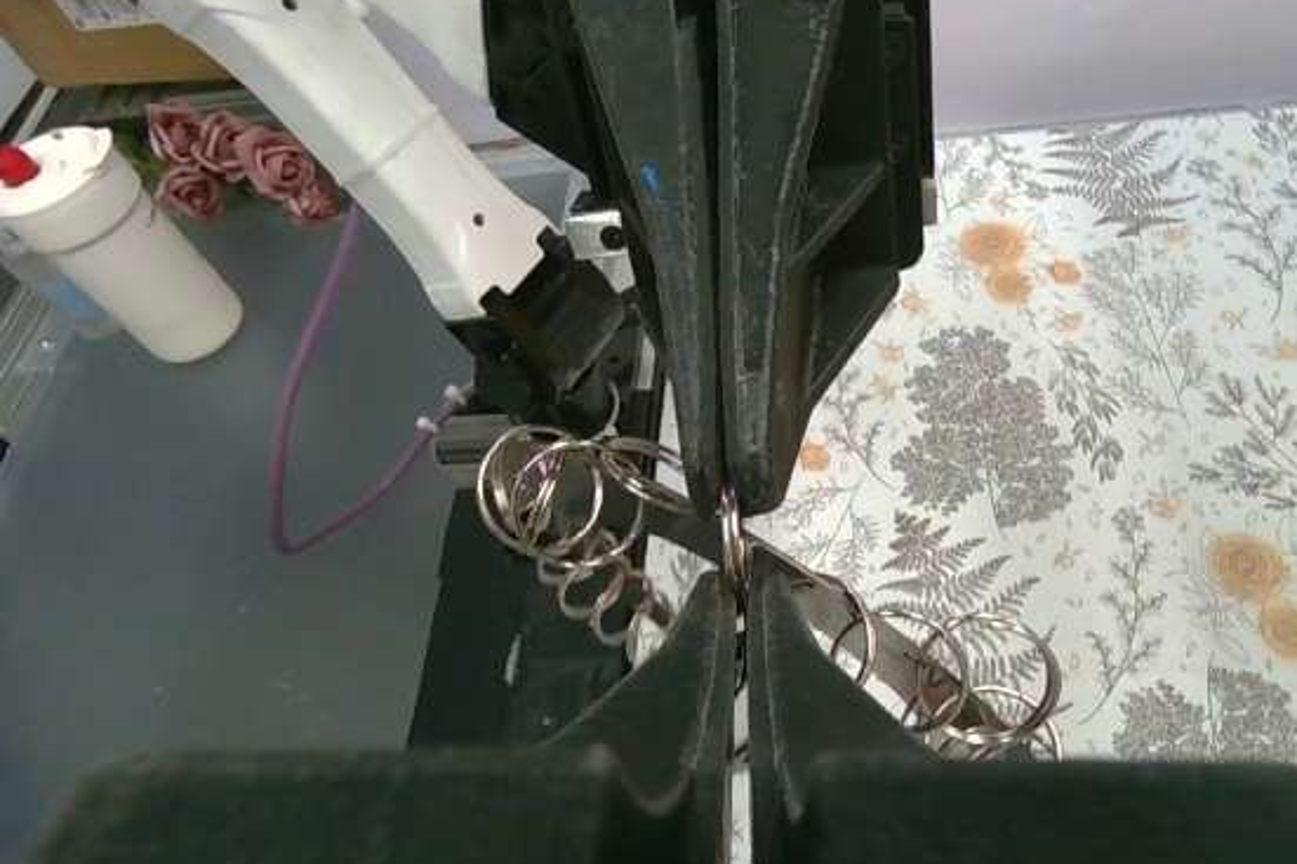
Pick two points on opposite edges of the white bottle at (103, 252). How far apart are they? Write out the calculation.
Actual size: about 7.7 cm
Opposite edges: (69, 279), (160, 208)
Size in pixels = sqrt((160 - 69)^2 + (279 - 208)^2) = 115 px
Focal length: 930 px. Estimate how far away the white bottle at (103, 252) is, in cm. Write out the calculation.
Depth = focal length * actual size / size in pixels = 930 * 7.7 / 115 = 62.3 cm
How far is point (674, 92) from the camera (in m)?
0.138
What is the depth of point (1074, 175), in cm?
67.9
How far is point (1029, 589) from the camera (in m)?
0.508
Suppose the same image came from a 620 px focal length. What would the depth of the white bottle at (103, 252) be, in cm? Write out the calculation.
Depth = focal length * actual size / size in pixels = 620 * 7.7 / 115 = 41.5 cm
